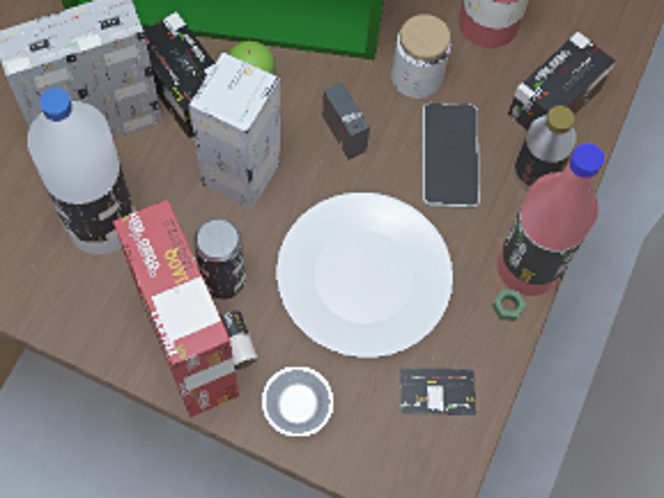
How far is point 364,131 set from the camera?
1375 mm

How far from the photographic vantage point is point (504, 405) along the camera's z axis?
52.01 inches

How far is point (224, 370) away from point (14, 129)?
0.477m

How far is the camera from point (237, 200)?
139.5 cm

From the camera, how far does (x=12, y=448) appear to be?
2191 mm

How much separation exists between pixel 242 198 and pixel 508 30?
1.362ft

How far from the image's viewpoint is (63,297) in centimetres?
134.7

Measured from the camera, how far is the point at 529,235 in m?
1.233

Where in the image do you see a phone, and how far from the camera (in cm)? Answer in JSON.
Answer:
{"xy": [451, 154], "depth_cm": 142.9}

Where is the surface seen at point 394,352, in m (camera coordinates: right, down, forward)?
(0.071, 0.119, 1.320)

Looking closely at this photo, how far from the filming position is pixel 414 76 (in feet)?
4.631

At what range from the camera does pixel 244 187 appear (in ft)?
4.410

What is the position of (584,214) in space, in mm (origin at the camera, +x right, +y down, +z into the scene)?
(261, -37, 1181)

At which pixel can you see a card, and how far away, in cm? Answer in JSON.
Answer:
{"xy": [437, 391], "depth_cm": 132.3}
